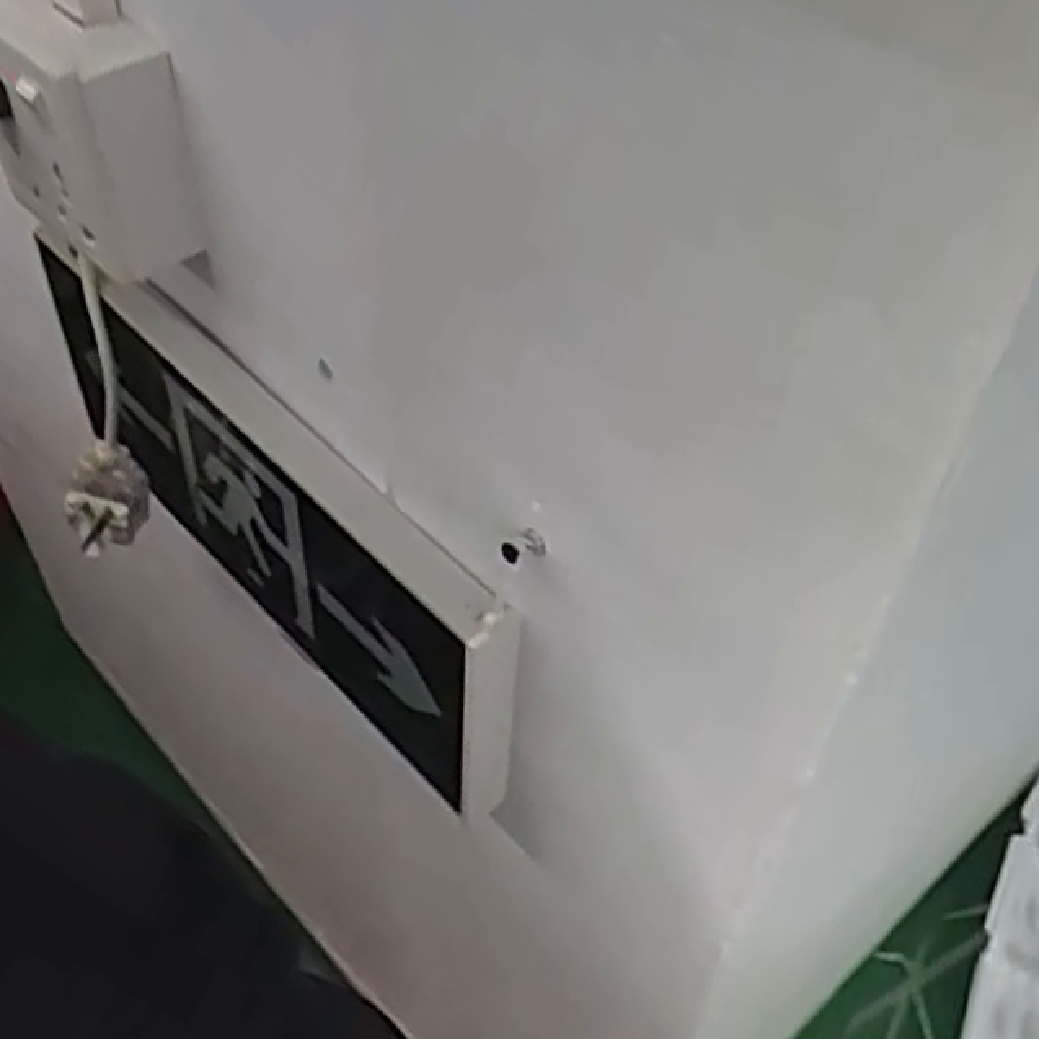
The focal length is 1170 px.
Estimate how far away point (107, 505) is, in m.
0.566
